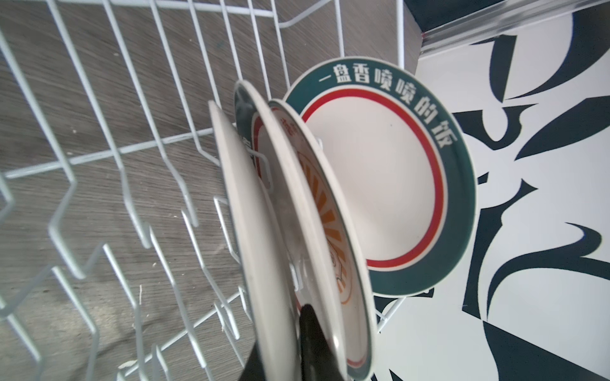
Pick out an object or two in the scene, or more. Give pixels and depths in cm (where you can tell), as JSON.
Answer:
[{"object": "green-banded plate", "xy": [389, 178], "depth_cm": 14.9}, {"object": "dish rack", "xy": [98, 155], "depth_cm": 15.2}, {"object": "green-rimmed plate", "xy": [243, 98]}, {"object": "sunburst plate", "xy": [329, 211]}]

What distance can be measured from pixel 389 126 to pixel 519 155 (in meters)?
0.359

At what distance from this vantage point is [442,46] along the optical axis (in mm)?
420

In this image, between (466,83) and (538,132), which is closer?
(538,132)

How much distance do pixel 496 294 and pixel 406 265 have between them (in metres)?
0.316

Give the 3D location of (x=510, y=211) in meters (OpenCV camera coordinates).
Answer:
(0.342, 0.028, 0.336)

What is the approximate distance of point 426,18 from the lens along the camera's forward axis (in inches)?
15.43

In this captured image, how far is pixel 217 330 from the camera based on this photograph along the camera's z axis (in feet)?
0.743

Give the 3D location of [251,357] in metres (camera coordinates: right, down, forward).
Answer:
(-0.013, 0.048, 0.067)

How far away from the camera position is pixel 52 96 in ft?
0.444

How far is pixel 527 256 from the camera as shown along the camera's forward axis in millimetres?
316

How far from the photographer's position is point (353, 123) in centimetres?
14.9

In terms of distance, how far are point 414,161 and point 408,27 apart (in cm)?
37.1

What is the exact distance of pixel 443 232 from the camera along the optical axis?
131 mm

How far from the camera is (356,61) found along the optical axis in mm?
130

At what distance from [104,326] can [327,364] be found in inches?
7.80

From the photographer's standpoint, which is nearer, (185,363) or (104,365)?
(104,365)

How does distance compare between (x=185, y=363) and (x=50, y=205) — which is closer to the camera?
(x=50, y=205)
